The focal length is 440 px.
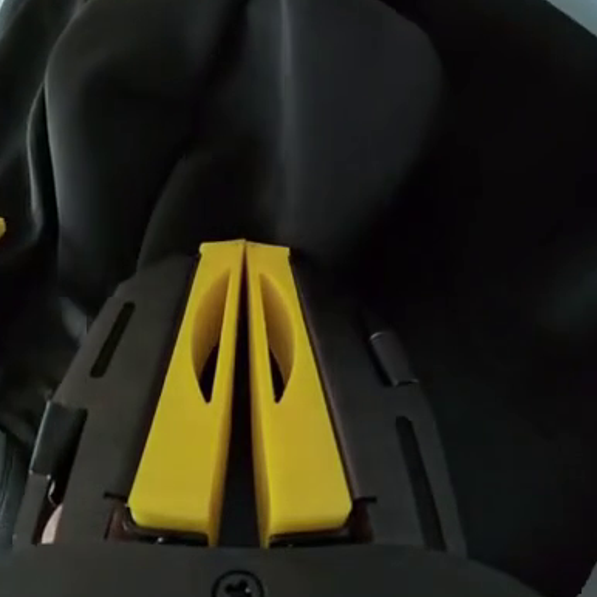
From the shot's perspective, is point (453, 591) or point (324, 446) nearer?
point (453, 591)

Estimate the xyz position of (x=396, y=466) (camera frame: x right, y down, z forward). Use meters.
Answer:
(0.017, 0.028, 0.071)

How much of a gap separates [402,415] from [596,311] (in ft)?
0.325

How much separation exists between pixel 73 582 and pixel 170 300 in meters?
0.062

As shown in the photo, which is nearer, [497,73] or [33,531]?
[33,531]

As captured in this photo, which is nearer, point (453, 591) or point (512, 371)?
point (453, 591)

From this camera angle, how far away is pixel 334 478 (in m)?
0.069

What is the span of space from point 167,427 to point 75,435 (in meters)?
0.017

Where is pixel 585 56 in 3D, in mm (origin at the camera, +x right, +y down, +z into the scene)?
(124, -96, 146)

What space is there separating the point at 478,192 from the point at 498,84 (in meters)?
0.049

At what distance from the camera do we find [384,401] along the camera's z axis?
8.0 centimetres

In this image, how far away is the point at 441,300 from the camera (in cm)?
15.0

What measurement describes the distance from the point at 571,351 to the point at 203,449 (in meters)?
0.125

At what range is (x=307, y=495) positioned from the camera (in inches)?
2.60

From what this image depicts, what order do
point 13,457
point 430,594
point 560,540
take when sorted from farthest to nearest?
point 13,457 → point 560,540 → point 430,594

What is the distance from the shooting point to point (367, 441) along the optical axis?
7.4cm

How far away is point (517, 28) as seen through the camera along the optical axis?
154 millimetres

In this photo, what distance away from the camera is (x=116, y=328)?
8.8 cm

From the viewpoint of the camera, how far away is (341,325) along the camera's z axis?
9.4cm

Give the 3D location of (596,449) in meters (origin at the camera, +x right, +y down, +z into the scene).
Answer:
(0.098, 0.050, 0.123)

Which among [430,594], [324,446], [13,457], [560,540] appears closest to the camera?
[430,594]

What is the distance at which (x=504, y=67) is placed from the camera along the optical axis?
6.13 inches
